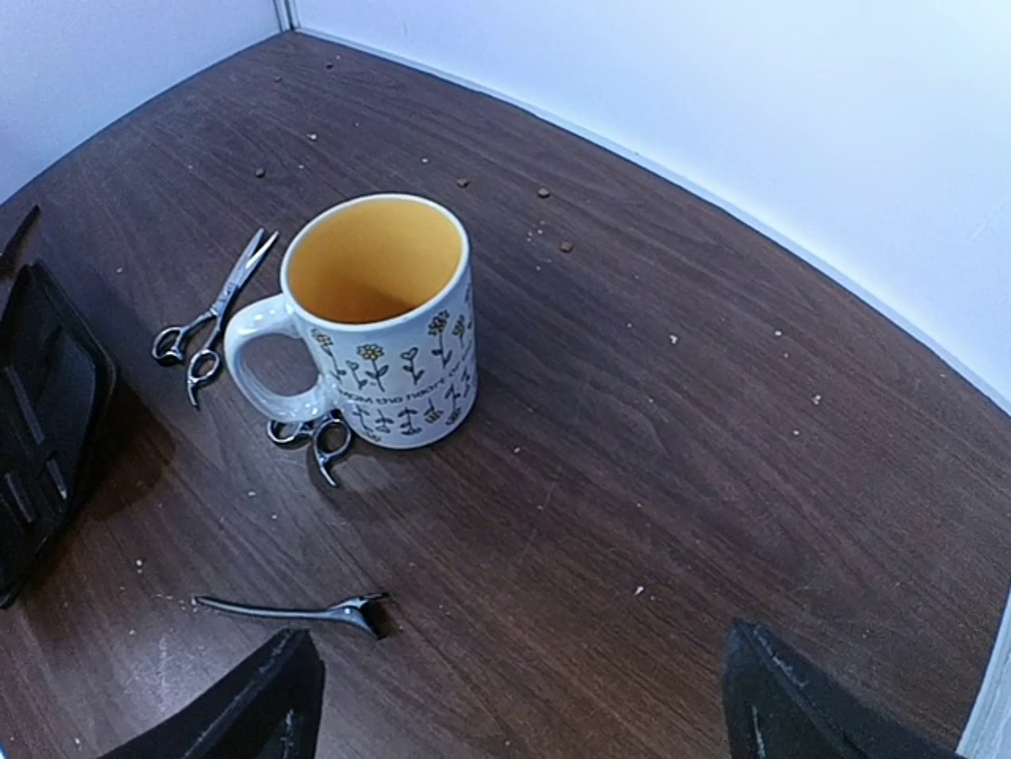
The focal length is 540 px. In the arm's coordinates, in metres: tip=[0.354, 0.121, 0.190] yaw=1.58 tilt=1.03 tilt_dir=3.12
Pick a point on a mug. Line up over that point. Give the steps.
Mug: pixel (376, 293)
Where the gripper would land: (504, 689)
Error right in the image ≈ -0.071 m
Error up in the image ≈ 0.192 m
Image right, in the arm's axes = (cos(yaw), sin(yaw)) = (cos(1.58), sin(1.58)) = (-0.009, 1.000)
Image up, in the arm's axes = (-sin(yaw), cos(yaw)) = (-1.000, -0.009)
Move = error right · image right + error up · image up = -0.071 · (-0.009, 1.000) + 0.192 · (-1.000, -0.009) = (-0.191, -0.073) m
New position = tip + move = (0.354, 0.121) + (-0.191, -0.073) = (0.163, 0.048) m
Distance to move = √((-0.191)² + (-0.073)²) = 0.204 m
Lined up to begin with (within 0.02 m)? 0.204 ≥ 0.02, so no
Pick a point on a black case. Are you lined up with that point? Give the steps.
Black case: pixel (57, 375)
Where the gripper would land: (504, 689)
Error right in the image ≈ -0.332 m
Error up in the image ≈ 0.165 m
Image right, in the arm's axes = (cos(yaw), sin(yaw)) = (cos(1.58), sin(1.58)) = (-0.009, 1.000)
Image up, in the arm's axes = (-sin(yaw), cos(yaw)) = (-1.000, -0.009)
Move = error right · image right + error up · image up = -0.332 · (-0.009, 1.000) + 0.165 · (-1.000, -0.009) = (-0.162, -0.333) m
New position = tip + move = (0.354, 0.121) + (-0.162, -0.333) = (0.192, -0.212) m
Distance to move = √((-0.162)² + (-0.333)²) = 0.370 m
Lined up (within 0.02 m)? 0.370 ≥ 0.02, so no
